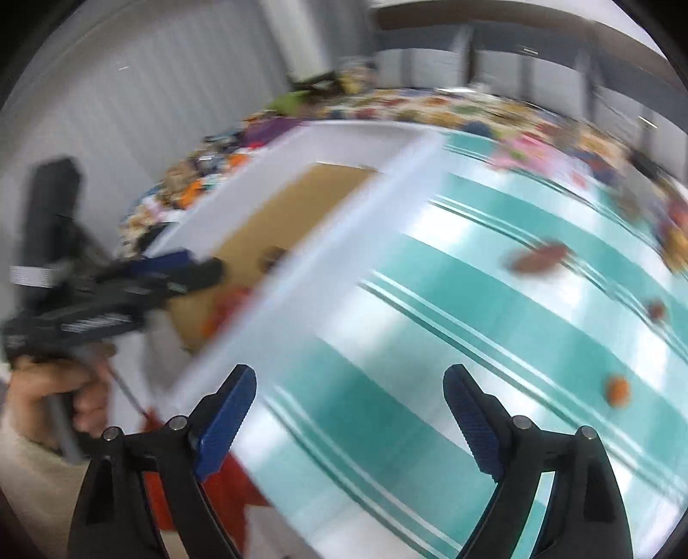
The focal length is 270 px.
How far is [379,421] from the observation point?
8.94 inches

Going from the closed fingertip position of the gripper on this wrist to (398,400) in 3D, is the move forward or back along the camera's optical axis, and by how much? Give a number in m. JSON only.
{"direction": "forward", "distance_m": 0.105}

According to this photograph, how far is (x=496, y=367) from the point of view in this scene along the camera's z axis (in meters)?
0.222

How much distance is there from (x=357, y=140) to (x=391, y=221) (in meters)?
0.234

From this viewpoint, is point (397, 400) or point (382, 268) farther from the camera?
point (382, 268)

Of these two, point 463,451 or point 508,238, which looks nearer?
point 463,451

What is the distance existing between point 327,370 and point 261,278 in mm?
175

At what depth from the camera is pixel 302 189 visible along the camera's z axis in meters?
0.480

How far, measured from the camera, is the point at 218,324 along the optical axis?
0.271 meters

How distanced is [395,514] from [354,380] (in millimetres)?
141

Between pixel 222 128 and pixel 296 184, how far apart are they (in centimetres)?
264.0

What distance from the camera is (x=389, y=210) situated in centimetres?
29.5

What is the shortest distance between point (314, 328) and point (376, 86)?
60.18 inches

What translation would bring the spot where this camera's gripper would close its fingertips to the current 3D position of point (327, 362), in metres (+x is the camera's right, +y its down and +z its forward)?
(-0.023, 0.035, 0.147)

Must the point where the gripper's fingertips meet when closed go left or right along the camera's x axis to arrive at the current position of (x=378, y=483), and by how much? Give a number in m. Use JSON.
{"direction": "right", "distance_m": 0.026}

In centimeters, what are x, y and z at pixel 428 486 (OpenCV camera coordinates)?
(7.0, 16.6, 17.9)

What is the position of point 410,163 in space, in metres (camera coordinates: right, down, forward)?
(0.075, -0.159, 0.285)

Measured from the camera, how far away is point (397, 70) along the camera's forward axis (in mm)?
1012

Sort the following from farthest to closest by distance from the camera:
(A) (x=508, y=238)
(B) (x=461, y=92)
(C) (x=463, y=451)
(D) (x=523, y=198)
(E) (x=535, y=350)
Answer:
(B) (x=461, y=92)
(D) (x=523, y=198)
(A) (x=508, y=238)
(E) (x=535, y=350)
(C) (x=463, y=451)

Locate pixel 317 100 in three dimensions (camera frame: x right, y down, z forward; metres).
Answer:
(-0.179, -1.156, 1.251)

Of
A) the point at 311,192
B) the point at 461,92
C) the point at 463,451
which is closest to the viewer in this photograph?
the point at 463,451

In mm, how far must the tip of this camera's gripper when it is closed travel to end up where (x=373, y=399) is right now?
130

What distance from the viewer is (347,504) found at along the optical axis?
0.186 metres

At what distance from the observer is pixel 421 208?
0.357m

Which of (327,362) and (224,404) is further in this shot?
(327,362)

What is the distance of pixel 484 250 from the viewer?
0.301 meters

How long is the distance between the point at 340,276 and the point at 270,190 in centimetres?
31.6
